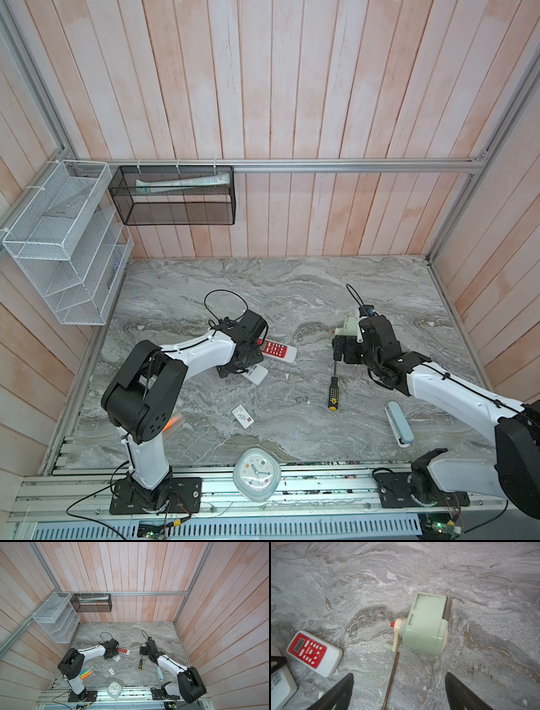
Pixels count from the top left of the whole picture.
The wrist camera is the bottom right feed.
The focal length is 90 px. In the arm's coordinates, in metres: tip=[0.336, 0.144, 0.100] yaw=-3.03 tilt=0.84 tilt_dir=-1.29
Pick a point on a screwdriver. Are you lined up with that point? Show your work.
Screwdriver: pixel (391, 680)
Spot straight below the gripper: (406, 670)
Offset right in the image ≈ -0.028 m
Offset up in the image ≈ -0.015 m
Image right, in the arm's axes = (cos(yaw), sin(yaw)) = (cos(-3.03), sin(-3.03)) = (-0.994, -0.111)
Image up, in the arm's axes = (-sin(yaw), cos(yaw)) = (0.111, -0.994)
Move = offset right × image right + offset up × image up = -0.028 × (-0.994, -0.111) + (-0.015) × (0.111, -0.994) = (0.026, 0.018) m
Goal = tip + move = (0.336, 0.144) + (0.026, 0.018) = (0.362, 0.162) m
Distance to move = √(0.026² + 0.018²) = 0.032 m
Lined up (within 0.02 m)? 0.032 ≥ 0.02, so no
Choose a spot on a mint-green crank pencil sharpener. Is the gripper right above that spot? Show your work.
Mint-green crank pencil sharpener: pixel (425, 629)
Spot straight below the gripper: (406, 670)
Offset right in the image ≈ 0.034 m
Offset up in the image ≈ 0.055 m
Image right, in the arm's axes = (cos(yaw), sin(yaw)) = (cos(-3.03), sin(-3.03)) = (-0.994, -0.111)
Image up, in the arm's axes = (-sin(yaw), cos(yaw)) = (0.111, -0.994)
Move = offset right × image right + offset up × image up = 0.034 × (-0.994, -0.111) + 0.055 × (0.111, -0.994) = (-0.028, -0.058) m
Goal = tip + move = (0.336, 0.144) + (-0.028, -0.058) = (0.308, 0.086) m
Distance to move = √((-0.028)² + (-0.058)²) = 0.064 m
Lined up (within 0.02 m)? 0.064 ≥ 0.02, so no
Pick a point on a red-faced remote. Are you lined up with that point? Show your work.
Red-faced remote: pixel (313, 652)
Spot straight below the gripper: (406, 670)
Offset right in the image ≈ -0.198 m
Offset up in the image ≈ 0.033 m
Image right, in the arm's axes = (cos(yaw), sin(yaw)) = (cos(-3.03), sin(-3.03)) = (-0.994, -0.111)
Image up, in the arm's axes = (-sin(yaw), cos(yaw)) = (0.111, -0.994)
Move = offset right × image right + offset up × image up = -0.198 × (-0.994, -0.111) + 0.033 × (0.111, -0.994) = (0.200, -0.011) m
Goal = tip + move = (0.336, 0.144) + (0.200, -0.011) = (0.536, 0.133) m
Distance to move = √(0.200² + (-0.011)²) = 0.200 m
Lined up (within 0.02 m)? 0.200 ≥ 0.02, so no
